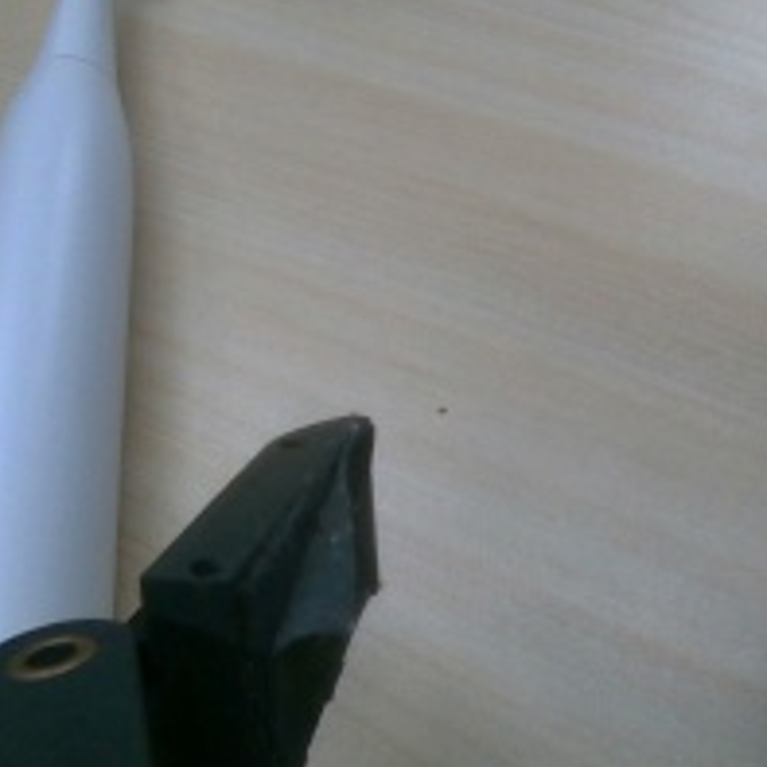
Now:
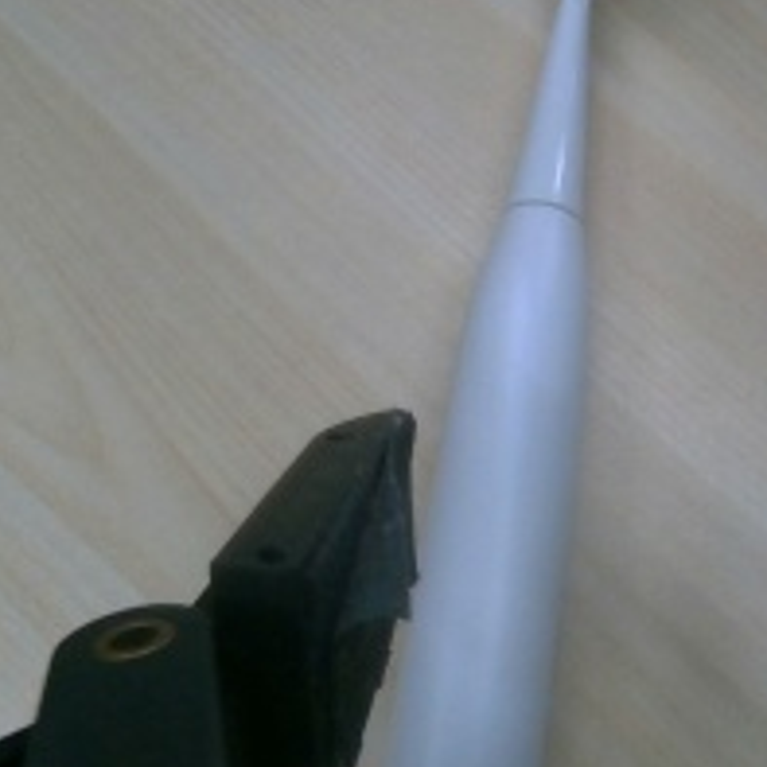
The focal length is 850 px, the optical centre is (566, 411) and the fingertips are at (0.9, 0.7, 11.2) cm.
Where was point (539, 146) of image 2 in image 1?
[65, 15]
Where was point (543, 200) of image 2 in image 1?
[74, 59]
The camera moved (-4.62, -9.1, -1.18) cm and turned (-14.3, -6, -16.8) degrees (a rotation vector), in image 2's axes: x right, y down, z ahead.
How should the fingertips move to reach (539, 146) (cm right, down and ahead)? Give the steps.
In image 1: (65, 15)
Lens distortion: small
With the camera's turn undone = (65, 15) rotated by (14.3, 6, 16.8) degrees = (281, -394)
Shift in y = -394 - 146 = -540 px
Pixels from centre = -394 - 411 = -805 px
Depth = (focal length * move down - pixels from centre * move ahead) / shift = (850 * (-9.1) - (-805) * (-1.18)) / (-540) = (-7735 - 949.9) / (-540) = -8684.9 / (-540) = 16.1 cm
Right of the camera = (x - centre x) * depth / focal length = (539 - 566) * 16.1 / 850 = -0.5 cm
Down from the camera = (y - centre y) * depth / focal length = (146 - 411) * 16.1 / 850 = -5.0 cm
Offset = (right, down, depth) - fingertips = (-0.5, -5.0, 16.1) - (0.9, 0.7, 11.2) = (-1.4, -5.7, 4.9) cm
Is that point where the fingertips would close? no
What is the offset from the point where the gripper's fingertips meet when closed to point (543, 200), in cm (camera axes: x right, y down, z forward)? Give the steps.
In image 1: (74, 59)
Lens distortion: small
With the camera's turn undone = (74, 59) rotated by (14.3, 6, 16.8) degrees = (281, -334)
Shift in y = -334 - 200 = -534 px
Pixels from centre = -334 - 411 = -745 px
Depth = (focal length * move down - pixels from centre * move ahead) / shift = (850 * (-9.1) - (-745) * (-1.18)) / (-534) = (-7735 - 879.1) / (-534) = -8614.1 / (-534) = 16.1 cm
Right of the camera = (x - centre x) * depth / focal length = (543 - 566) * 16.1 / 850 = -0.4 cm
Down from the camera = (y - centre y) * depth / focal length = (200 - 411) * 16.1 / 850 = -4.0 cm
Offset = (right, down, depth) - fingertips = (-0.4, -4.0, 16.1) - (0.9, 0.7, 11.2) = (-1.3, -4.7, 4.9) cm
Is that point where the fingertips would close? no
